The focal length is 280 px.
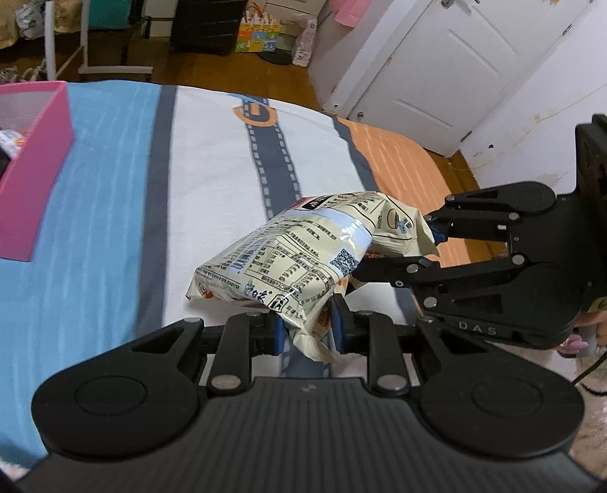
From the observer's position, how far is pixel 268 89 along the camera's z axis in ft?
4.283

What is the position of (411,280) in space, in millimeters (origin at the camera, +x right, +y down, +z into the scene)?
(57, 25, 146)

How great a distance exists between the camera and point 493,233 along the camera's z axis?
15.8 centimetres

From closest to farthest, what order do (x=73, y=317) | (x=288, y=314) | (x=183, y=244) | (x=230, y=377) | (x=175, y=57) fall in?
(x=230, y=377) < (x=288, y=314) < (x=73, y=317) < (x=183, y=244) < (x=175, y=57)

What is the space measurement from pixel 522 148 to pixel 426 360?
1.762m

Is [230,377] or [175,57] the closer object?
[230,377]

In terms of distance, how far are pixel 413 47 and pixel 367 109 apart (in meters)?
0.426

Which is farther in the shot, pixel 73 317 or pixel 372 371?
pixel 73 317

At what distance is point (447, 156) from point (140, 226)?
6.366 ft

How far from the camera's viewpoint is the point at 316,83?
4.762 ft

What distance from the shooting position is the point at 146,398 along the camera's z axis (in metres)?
0.047

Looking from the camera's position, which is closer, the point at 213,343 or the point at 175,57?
the point at 213,343

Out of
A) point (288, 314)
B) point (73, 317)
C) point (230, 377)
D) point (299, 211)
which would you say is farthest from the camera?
point (73, 317)

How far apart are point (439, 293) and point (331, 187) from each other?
1.087 feet

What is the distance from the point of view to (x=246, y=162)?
0.406 metres

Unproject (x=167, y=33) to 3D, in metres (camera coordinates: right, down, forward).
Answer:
(-0.820, -1.175, 1.205)

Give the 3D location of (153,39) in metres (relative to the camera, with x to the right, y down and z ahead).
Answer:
(-0.894, -1.127, 1.180)

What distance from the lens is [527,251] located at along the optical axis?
0.394ft

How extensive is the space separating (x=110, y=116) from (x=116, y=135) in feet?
0.163

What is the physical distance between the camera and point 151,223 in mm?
304

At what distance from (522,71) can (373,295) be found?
1.678 meters

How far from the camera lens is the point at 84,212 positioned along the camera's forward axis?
0.270 metres

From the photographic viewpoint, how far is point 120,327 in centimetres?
23.3
